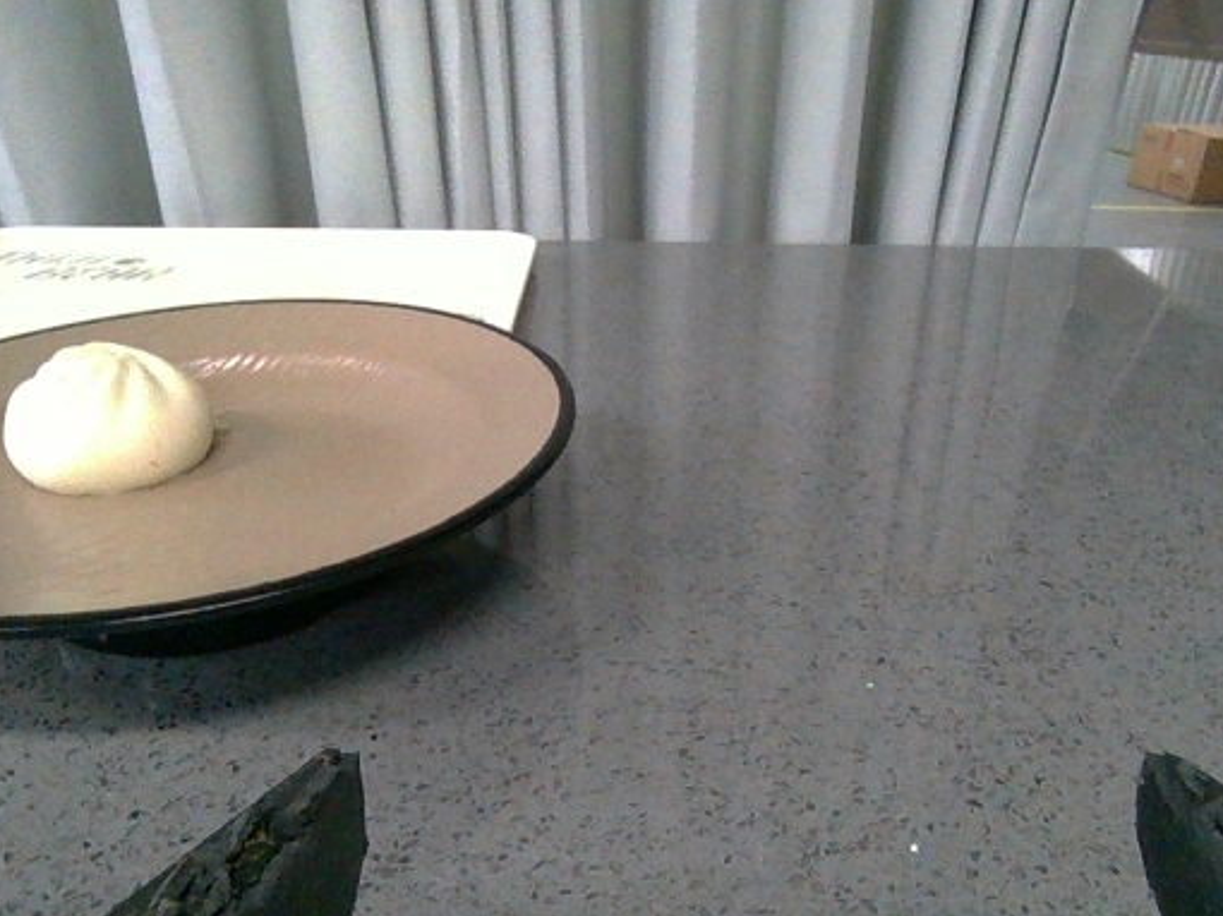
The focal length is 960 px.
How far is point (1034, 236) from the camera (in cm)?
72.7
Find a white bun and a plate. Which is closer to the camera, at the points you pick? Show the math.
White bun: at (106, 420), depth: about 27.7 cm
Plate: at (384, 428), depth: about 32.8 cm
Compare the depths: 27.7 < 32.8
Closer: white bun
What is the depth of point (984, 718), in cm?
24.1
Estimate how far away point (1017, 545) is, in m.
0.321
